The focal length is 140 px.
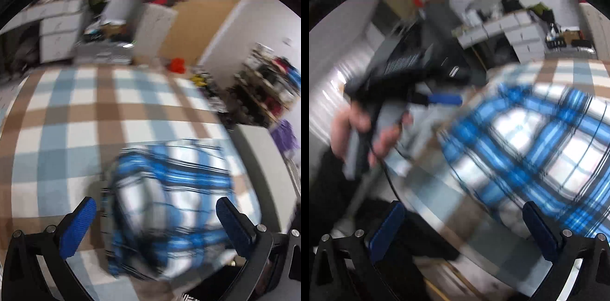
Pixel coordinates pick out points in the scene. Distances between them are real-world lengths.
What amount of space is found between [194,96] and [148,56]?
3.209 feet

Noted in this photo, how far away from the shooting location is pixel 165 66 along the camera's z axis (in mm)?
1475

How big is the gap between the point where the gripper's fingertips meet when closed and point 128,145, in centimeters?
16.8

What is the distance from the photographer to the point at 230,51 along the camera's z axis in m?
1.305

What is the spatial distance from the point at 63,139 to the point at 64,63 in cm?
124.7

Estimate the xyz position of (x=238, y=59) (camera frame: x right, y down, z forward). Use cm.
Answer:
(106.8, -115.0, 123.5)

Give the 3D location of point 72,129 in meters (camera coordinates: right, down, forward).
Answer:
(-0.158, -0.043, 0.256)

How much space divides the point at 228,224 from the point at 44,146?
301mm

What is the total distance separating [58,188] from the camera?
19.5 cm

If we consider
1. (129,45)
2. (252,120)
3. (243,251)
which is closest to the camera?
(243,251)

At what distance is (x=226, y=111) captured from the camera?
46.30 inches

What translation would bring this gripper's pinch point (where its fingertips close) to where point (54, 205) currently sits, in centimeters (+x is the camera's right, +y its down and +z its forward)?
(-15.9, 4.4, 4.9)

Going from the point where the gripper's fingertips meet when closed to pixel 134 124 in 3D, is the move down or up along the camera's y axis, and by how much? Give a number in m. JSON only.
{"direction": "up", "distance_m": 0.100}

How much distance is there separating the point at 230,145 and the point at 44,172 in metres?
0.497

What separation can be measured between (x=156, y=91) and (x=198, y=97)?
182mm

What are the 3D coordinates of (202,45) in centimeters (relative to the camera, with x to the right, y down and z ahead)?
(71.3, -150.7, 151.5)

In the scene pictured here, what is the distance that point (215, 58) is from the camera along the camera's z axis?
5.066 feet

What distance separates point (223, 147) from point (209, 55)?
1.980m

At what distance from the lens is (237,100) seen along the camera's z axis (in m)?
1.204

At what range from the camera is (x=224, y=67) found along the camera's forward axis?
57.40 inches

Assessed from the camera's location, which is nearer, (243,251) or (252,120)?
(243,251)

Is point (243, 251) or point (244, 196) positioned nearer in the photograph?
point (243, 251)

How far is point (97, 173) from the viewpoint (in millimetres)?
233

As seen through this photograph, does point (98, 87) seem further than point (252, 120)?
No

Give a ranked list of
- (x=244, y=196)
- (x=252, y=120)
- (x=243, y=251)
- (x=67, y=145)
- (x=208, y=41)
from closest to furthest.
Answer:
(x=243, y=251), (x=67, y=145), (x=244, y=196), (x=252, y=120), (x=208, y=41)

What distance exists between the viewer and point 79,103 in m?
0.294

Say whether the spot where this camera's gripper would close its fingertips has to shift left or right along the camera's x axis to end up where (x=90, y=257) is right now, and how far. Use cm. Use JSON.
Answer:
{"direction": "left", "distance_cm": 9.7}
